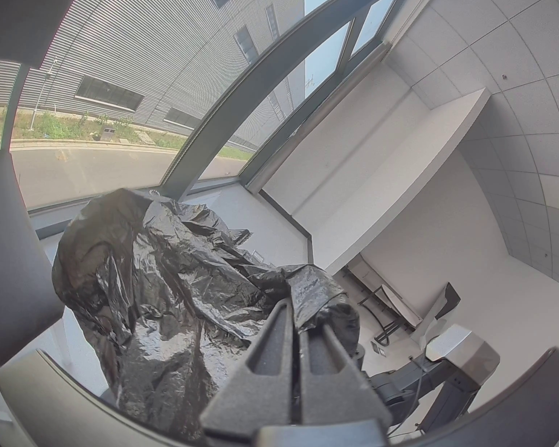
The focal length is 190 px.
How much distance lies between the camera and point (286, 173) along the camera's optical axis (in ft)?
8.873

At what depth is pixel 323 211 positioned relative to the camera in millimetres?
2830

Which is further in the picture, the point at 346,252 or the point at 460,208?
the point at 460,208

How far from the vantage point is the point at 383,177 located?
2109mm

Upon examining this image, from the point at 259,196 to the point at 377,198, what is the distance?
1.632 m

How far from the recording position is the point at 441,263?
8.683 feet

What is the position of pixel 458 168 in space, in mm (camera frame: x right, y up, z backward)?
(2916, 821, -2202)

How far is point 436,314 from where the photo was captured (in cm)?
280.8

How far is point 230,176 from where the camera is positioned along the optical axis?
7.441 feet

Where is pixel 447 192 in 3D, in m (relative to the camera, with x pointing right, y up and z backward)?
(2.700, 0.433, -2.336)

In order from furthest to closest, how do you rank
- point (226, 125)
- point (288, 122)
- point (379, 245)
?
point (379, 245) → point (288, 122) → point (226, 125)

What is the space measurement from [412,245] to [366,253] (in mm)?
815

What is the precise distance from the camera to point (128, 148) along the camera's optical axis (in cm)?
66.7

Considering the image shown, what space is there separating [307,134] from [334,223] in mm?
1261

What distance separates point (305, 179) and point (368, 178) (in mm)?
959

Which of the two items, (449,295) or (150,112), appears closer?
(150,112)

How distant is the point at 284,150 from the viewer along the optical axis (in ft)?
7.804

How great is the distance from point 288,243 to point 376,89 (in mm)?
2585

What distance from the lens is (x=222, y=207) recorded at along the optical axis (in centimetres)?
170.6

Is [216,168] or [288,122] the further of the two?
[288,122]

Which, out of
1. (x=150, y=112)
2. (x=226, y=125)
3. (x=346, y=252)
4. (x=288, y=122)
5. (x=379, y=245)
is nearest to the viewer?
(x=150, y=112)

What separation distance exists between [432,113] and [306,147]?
2054 millimetres

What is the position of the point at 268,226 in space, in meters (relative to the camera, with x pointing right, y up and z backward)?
(-0.129, -0.031, -2.187)
